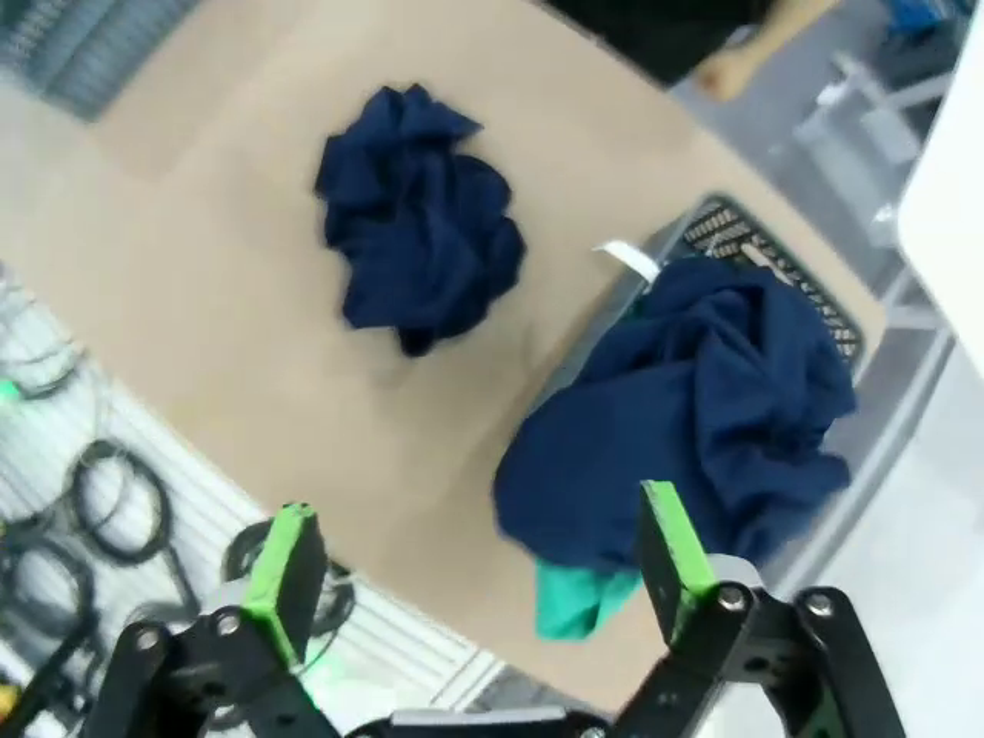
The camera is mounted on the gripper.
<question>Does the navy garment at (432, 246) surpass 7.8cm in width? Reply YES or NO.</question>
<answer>YES</answer>
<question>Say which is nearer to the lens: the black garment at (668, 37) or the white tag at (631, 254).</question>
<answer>The white tag</answer>
